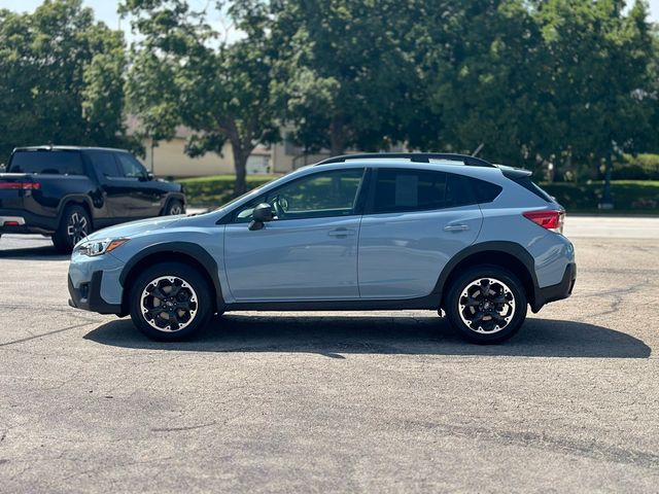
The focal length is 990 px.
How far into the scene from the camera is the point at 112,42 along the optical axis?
46906mm

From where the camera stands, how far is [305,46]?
4131 cm

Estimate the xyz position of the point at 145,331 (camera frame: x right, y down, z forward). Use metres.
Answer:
(-1.62, 0.75, 8.75)

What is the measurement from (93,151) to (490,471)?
1414cm

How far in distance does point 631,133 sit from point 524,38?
597 cm

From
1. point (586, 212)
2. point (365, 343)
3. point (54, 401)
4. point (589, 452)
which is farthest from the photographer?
point (586, 212)

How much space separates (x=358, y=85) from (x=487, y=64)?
17.5ft

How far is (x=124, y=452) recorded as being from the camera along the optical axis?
5422 mm

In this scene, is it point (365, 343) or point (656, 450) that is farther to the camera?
point (365, 343)

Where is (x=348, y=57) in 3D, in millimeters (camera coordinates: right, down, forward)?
(796, -7939, 41438)

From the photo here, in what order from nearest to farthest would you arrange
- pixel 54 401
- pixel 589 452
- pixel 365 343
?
pixel 589 452 < pixel 54 401 < pixel 365 343

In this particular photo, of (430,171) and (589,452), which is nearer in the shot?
(589,452)

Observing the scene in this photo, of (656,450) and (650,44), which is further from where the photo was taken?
(650,44)

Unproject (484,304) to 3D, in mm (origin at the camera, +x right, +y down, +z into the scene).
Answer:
(1363, 502, 8719)

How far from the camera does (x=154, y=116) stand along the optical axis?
1668 inches

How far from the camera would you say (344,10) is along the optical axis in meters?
42.1

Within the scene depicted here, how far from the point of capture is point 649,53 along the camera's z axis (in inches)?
1614

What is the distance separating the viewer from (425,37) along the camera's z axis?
138ft

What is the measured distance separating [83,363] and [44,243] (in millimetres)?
12373

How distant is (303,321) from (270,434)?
14.0 feet

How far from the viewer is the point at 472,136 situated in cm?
3994

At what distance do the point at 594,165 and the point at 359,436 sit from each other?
43.5 metres

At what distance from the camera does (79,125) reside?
4816 centimetres
